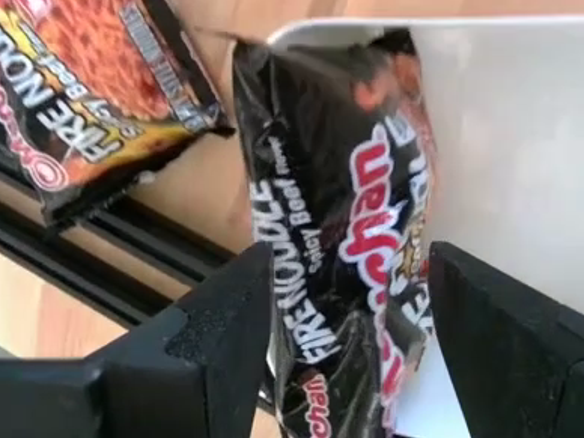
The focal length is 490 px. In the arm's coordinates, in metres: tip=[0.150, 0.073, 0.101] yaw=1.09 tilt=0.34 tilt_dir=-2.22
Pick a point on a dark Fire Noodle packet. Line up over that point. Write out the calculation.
Dark Fire Noodle packet: pixel (336, 231)
Spot straight below the gripper: (362, 237)
Error right in the image ~ -0.006 m
Error up in the image ~ 0.001 m
Image right, in the arm's axes = (cos(yaw), sin(yaw)) = (cos(1.09), sin(1.09)) = (0.462, 0.887)
Image up, in the arm's axes = (-sin(yaw), cos(yaw)) = (-0.887, 0.462)
Move = error right * image right + error up * image up = -0.006 * (0.462, 0.887) + 0.001 * (-0.887, 0.462) = (-0.004, -0.005) m
Target = tip + move = (0.150, 0.073) + (-0.004, -0.005) = (0.146, 0.068) m
Length of the move = sqrt((-0.004)**2 + (-0.005)**2) = 0.006 m
Already lined up (within 0.02 m)? 0.006 < 0.02, so yes
